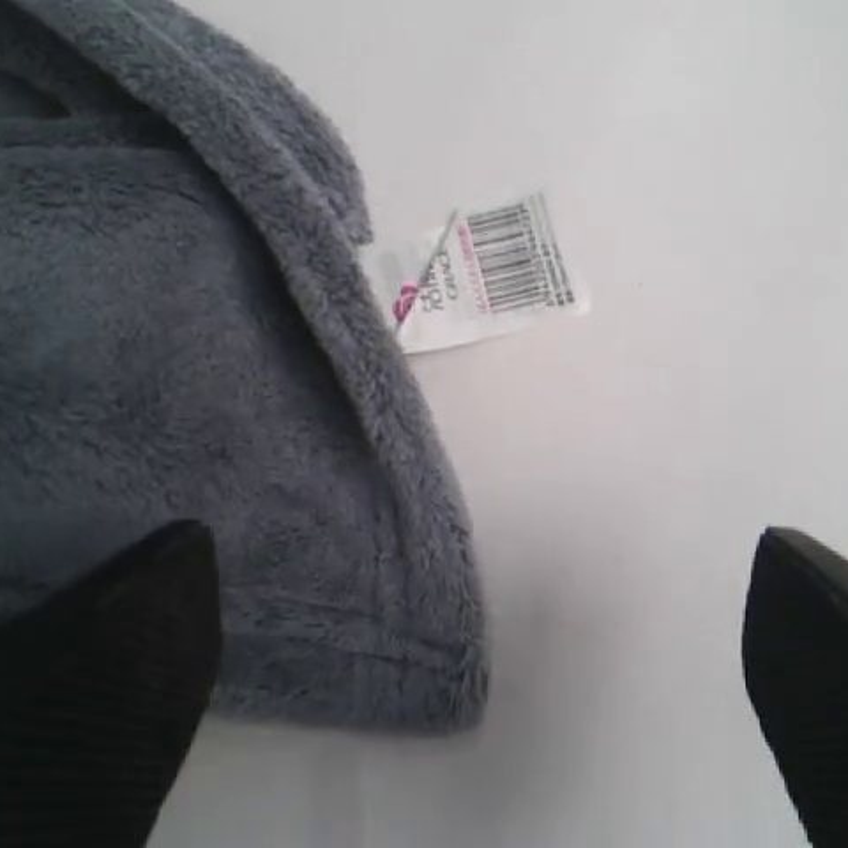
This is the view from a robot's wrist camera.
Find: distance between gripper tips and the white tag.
Looks like 3.4 in.
